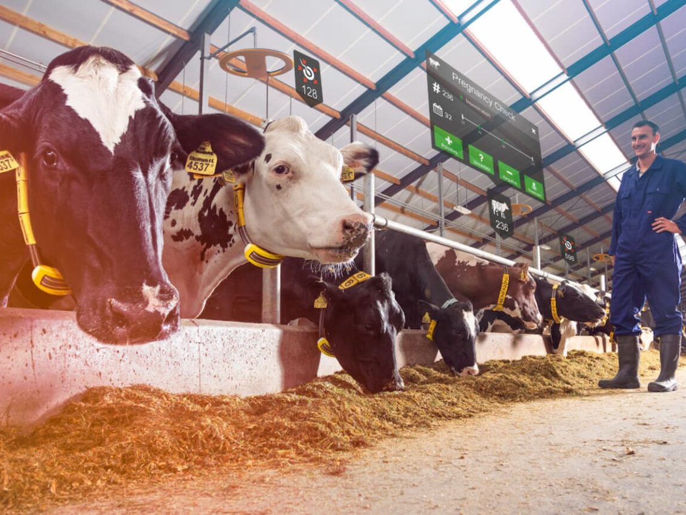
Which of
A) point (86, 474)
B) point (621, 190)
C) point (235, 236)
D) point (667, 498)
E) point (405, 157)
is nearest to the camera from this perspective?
point (667, 498)

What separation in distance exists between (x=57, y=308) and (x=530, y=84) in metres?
11.4

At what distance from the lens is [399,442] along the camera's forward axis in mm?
1863

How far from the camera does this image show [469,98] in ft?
27.5

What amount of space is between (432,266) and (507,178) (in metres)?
5.48

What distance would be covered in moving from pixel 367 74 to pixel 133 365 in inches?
361

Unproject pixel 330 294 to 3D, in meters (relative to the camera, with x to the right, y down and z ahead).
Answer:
(-0.07, 0.22, 3.23)

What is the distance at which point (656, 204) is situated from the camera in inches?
145

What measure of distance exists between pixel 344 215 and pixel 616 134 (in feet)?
48.5

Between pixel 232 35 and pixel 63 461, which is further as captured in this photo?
pixel 232 35

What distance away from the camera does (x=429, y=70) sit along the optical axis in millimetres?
7537

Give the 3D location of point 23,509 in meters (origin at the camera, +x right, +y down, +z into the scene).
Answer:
(-0.65, 0.51, 1.17)

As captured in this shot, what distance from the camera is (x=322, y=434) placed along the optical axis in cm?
183

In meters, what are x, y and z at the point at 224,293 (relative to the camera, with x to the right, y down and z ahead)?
(-0.74, 0.22, 3.53)

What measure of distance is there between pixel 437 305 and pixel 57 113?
141 inches

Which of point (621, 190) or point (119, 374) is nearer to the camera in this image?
point (119, 374)

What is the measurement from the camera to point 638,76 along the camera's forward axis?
12479mm

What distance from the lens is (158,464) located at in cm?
147

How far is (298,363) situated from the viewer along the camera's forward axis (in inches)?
117

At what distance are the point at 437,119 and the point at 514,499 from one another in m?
6.97

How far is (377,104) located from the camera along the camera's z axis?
11.1m

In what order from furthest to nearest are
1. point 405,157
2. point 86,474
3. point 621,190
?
point 405,157
point 621,190
point 86,474

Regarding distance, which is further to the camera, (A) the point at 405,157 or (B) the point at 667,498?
(A) the point at 405,157
